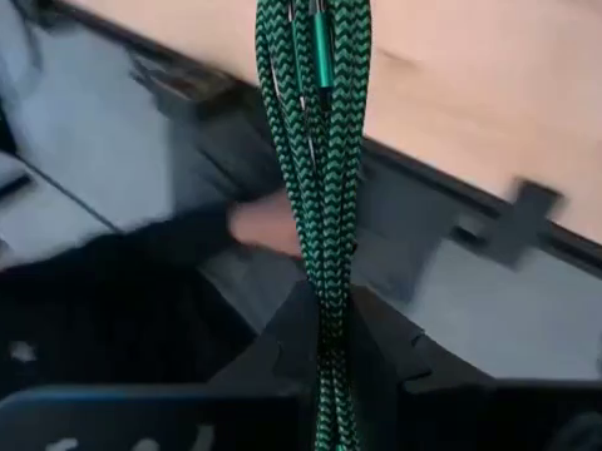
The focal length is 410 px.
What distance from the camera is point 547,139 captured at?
8.50 inches

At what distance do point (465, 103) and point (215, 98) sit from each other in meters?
0.176

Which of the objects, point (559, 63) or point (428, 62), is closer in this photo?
point (559, 63)

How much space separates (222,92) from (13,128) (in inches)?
19.48

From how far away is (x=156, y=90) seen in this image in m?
0.296

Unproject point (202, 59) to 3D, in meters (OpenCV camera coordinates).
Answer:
(-0.079, -0.133, 0.324)

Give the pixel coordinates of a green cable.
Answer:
(315, 139)

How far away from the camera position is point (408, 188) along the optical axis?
0.914 ft

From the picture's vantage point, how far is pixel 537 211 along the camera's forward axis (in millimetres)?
234

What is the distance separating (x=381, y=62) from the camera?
24.5 centimetres

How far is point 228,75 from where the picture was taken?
31.8cm

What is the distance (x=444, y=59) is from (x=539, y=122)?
2.38 inches

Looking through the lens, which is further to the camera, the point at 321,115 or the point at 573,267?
the point at 573,267

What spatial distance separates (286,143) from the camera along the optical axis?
0.094 meters

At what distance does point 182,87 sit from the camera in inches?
11.63

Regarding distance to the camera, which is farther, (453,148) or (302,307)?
(453,148)

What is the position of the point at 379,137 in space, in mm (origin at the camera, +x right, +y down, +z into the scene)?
(52, -59, 272)
